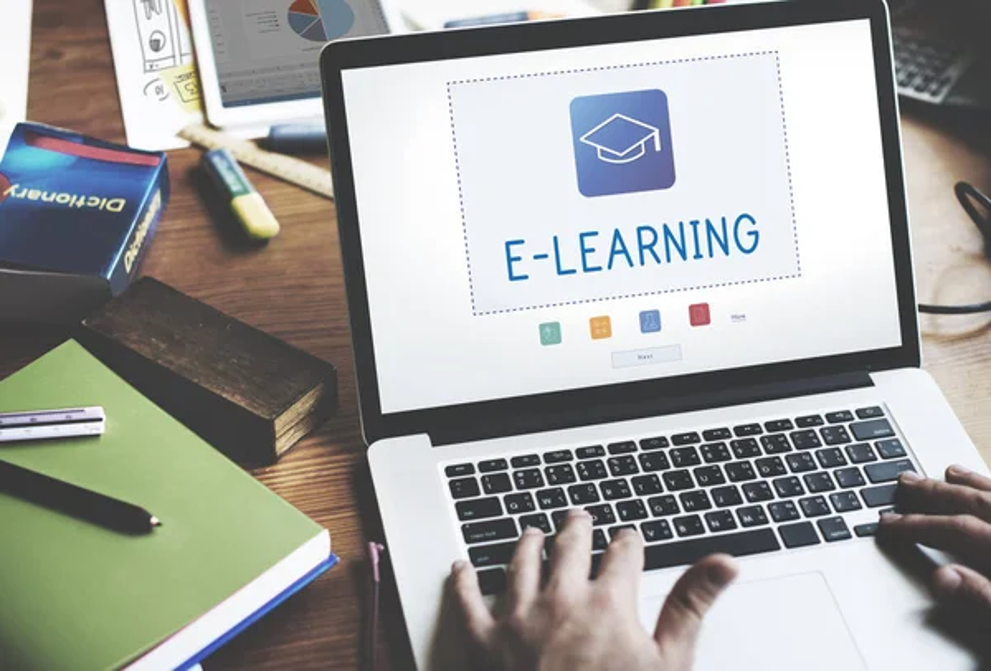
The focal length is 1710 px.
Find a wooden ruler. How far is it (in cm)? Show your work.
Pixel: (263, 159)
Edges: (182, 129), (332, 187)
Apparent span = sqrt((332 - 182)^2 + (187 - 129)^2) = 161 px
Physical span ≈ 12.6 cm
Depth = focal length * physical span / apparent span = 1710 * 12.6 / 161 = 133.8 cm
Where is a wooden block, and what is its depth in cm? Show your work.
Pixel: (213, 371)
Edges: (94, 314), (319, 423)
Apparent span = sqrt((319 - 94)^2 + (423 - 314)^2) = 250 px
Physical span ≈ 16.1 cm
Depth = focal length * physical span / apparent span = 1710 * 16.1 / 250 = 110.1 cm
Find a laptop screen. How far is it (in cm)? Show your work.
Pixel: (620, 214)
Edges: (362, 243), (882, 179)
Apparent span = sqrt((882 - 362)^2 + (243 - 179)^2) = 524 px
Physical span ≈ 34.0 cm
Depth = focal length * physical span / apparent span = 1710 * 34.0 / 524 = 111.0 cm
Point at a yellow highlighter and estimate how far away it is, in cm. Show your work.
Pixel: (240, 195)
Edges: (210, 151), (270, 237)
Apparent span = sqrt((270 - 210)^2 + (237 - 151)^2) = 105 px
Physical span ≈ 7.9 cm
Depth = focal length * physical span / apparent span = 1710 * 7.9 / 105 = 128.7 cm
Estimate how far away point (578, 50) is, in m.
1.107
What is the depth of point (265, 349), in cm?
111.6
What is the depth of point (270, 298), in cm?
122.4
